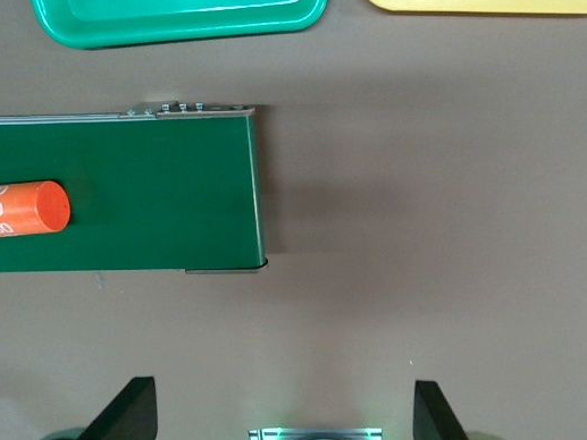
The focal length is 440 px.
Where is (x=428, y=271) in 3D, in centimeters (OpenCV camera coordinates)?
(15.9, 6.1, 50.6)

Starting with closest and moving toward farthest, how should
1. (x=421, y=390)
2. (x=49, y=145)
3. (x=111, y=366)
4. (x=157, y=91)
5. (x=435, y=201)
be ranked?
(x=421, y=390) → (x=49, y=145) → (x=157, y=91) → (x=435, y=201) → (x=111, y=366)

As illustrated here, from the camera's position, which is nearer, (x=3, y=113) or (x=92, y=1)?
(x=92, y=1)

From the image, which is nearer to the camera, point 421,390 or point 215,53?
point 421,390

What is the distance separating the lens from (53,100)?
0.451 meters

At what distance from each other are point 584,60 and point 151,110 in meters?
0.399

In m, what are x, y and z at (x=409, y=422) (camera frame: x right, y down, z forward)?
(0.168, 0.294, 0.618)

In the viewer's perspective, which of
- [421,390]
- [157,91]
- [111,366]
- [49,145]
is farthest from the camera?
[111,366]

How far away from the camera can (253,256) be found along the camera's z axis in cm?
43.4

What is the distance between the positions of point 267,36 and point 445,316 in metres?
0.380

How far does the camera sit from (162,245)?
43.3cm

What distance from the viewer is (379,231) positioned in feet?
1.601

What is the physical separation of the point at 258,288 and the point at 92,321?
8.78 inches

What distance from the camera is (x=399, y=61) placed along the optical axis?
0.410m

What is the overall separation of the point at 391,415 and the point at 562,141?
0.426 meters

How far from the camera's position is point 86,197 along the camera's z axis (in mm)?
417

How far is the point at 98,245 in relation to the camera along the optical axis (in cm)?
43.7

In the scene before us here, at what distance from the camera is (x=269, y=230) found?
497 millimetres

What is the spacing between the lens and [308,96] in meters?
0.431

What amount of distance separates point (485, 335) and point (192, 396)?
40.7 cm

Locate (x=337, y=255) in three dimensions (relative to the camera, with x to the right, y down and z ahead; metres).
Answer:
(0.051, 0.041, 0.505)

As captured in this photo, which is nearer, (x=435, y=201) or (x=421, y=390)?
(x=421, y=390)

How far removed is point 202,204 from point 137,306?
0.715 ft
